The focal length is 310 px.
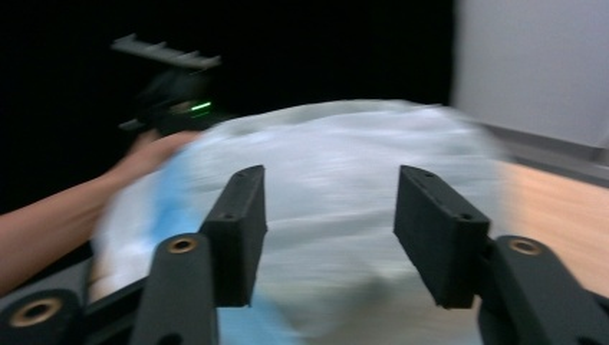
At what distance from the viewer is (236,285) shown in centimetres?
7.6

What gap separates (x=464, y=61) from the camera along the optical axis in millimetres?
1721

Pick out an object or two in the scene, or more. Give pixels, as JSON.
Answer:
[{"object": "bag", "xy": [338, 180]}]

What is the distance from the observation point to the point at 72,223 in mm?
319

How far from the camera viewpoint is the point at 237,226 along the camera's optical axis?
72 mm

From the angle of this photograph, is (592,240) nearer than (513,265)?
No

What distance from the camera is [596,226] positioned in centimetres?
36.9

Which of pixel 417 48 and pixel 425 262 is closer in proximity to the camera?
pixel 425 262

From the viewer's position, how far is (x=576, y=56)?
1350mm

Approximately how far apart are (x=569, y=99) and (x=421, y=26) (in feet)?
2.51

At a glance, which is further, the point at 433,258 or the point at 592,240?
the point at 592,240

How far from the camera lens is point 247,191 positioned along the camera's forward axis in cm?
8.7

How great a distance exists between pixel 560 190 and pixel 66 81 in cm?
110.3

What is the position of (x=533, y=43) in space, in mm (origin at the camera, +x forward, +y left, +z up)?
(1442, -1070, 596)

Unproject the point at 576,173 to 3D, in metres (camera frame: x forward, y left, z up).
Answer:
(1.404, -1.236, -0.006)

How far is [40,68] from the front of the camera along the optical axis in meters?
0.79

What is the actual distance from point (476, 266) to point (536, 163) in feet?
5.96

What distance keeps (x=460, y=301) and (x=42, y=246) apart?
38.3 centimetres
